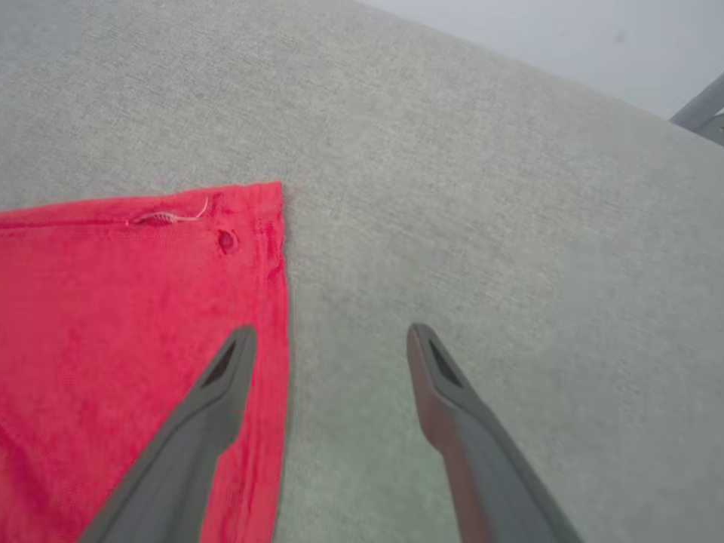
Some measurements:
Ranking the point at (x=596, y=139) and the point at (x=389, y=360) by depth, the farther comes out as the point at (x=596, y=139).
Ranking the point at (x=250, y=38) and the point at (x=676, y=497) by depth, the farther comes out as the point at (x=250, y=38).
Ranking the point at (x=274, y=523) and the point at (x=257, y=208) by depth, the farther comes out as the point at (x=257, y=208).
The z-distance from the camera to the point at (x=353, y=326) is 196 mm.
